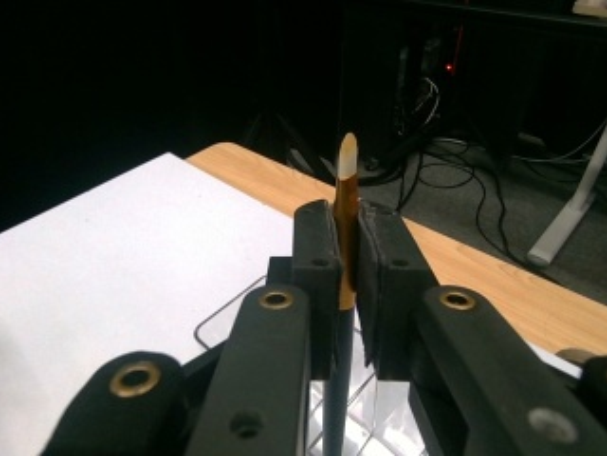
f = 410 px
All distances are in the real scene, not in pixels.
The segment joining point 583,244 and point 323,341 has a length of 1.58 meters.
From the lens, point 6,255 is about 0.44 meters away.
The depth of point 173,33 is 1.21 meters.
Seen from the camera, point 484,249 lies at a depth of 1.37 meters.
